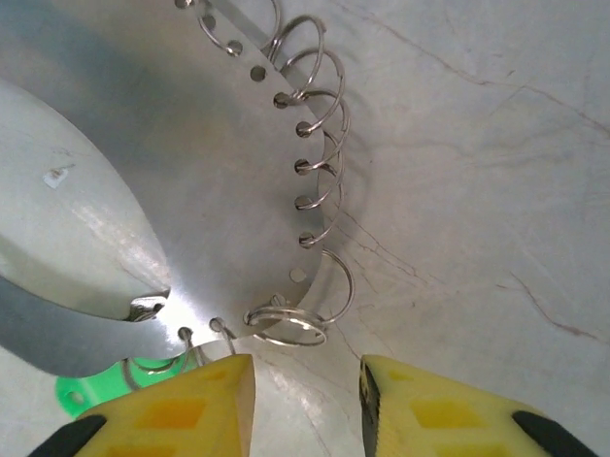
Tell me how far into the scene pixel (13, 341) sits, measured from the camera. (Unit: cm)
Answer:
12.2 cm
